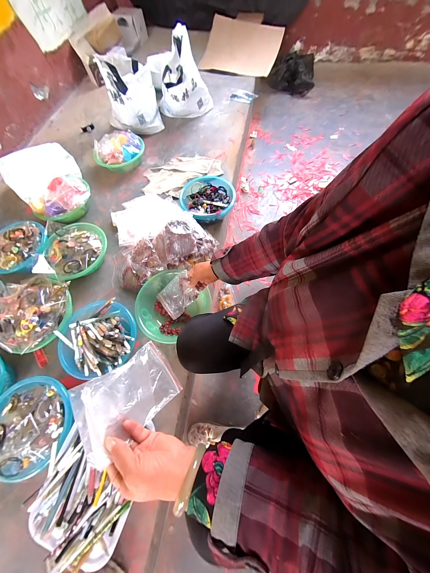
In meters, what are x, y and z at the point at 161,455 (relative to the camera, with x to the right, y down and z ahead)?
(-0.072, 0.229, 0.263)

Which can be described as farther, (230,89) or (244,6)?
(244,6)

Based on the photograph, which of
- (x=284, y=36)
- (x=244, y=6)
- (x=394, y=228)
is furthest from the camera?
(x=244, y=6)

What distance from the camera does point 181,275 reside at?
0.612 meters

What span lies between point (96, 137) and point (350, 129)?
160.9 centimetres

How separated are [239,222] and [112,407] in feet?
3.153

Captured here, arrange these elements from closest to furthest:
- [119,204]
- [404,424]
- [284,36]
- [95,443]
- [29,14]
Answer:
[404,424] < [95,443] < [119,204] < [29,14] < [284,36]

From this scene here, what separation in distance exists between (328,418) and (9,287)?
2.942ft

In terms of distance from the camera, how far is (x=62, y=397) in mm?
536

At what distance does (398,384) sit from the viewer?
142 mm

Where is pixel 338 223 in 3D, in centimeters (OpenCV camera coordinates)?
(11.5, -5.9, 18.1)

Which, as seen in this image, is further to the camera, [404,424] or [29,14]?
[29,14]

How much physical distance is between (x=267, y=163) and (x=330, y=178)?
39.3cm

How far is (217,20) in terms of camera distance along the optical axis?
1.409 m

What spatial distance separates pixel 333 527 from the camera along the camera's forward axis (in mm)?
204

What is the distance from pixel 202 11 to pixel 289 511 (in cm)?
275.0

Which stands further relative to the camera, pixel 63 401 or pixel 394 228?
pixel 63 401

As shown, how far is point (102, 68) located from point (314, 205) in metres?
1.296

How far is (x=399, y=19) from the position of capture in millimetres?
1400

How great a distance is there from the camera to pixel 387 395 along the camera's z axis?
0.138 meters

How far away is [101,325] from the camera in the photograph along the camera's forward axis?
1.881ft

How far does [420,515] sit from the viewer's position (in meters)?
0.133

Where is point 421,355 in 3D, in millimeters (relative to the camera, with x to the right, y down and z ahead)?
(125, 42, 118)
